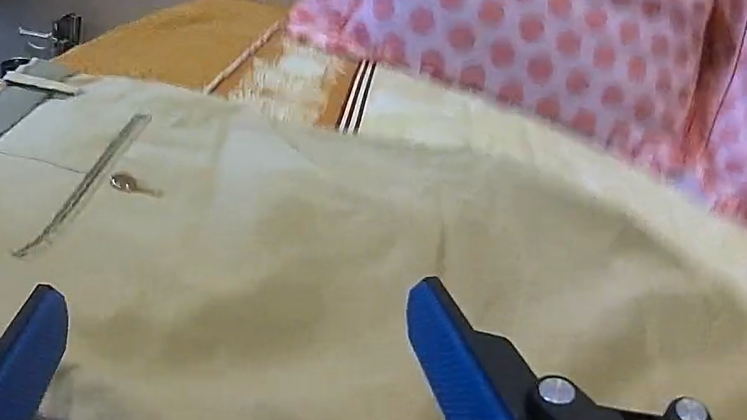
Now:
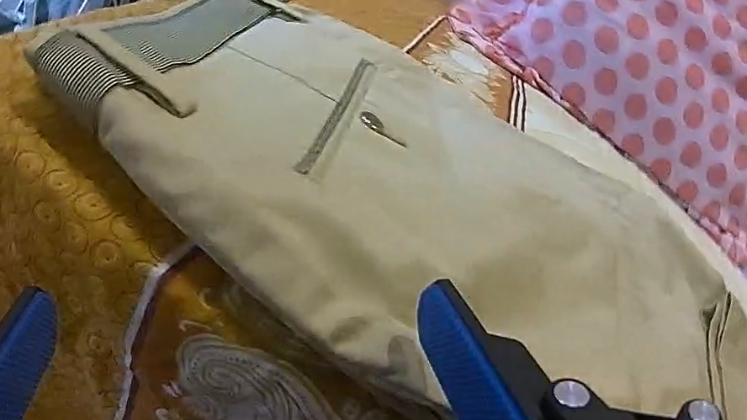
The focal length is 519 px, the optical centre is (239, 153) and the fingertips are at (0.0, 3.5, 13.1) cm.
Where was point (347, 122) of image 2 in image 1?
[94, 190]
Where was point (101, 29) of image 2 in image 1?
out of view
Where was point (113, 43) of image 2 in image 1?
out of view
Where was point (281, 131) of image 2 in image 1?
[18, 222]
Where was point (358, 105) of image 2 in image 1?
[112, 168]
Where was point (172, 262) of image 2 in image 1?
out of view
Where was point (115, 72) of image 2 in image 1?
out of view
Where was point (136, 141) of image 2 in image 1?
out of view
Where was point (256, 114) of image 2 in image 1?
out of view
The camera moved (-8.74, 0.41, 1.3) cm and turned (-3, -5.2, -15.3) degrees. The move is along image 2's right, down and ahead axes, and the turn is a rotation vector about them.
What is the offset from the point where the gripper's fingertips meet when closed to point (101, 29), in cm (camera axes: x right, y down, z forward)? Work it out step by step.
In image 1: out of view, so can't triangulate
Estimated depth ≈ 17.5 cm
Right of the camera ≈ -4.9 cm
Down from the camera ≈ -4.4 cm
Offset = (right, down, depth) − fingertips = (-4.9, -4.4, 17.5) − (0.0, 3.5, 13.1) = (-4.9, -7.9, 4.4) cm
If I closed now, would that point be between the fingertips? no
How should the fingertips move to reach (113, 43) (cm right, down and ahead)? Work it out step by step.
In image 1: out of view, so can't triangulate
Estimated depth ≈ 16.9 cm
Right of the camera ≈ -4.3 cm
Down from the camera ≈ -3.7 cm
Offset = (right, down, depth) − fingertips = (-4.3, -3.7, 16.9) − (0.0, 3.5, 13.1) = (-4.3, -7.2, 3.8) cm
If I closed now, would that point be between the fingertips? no
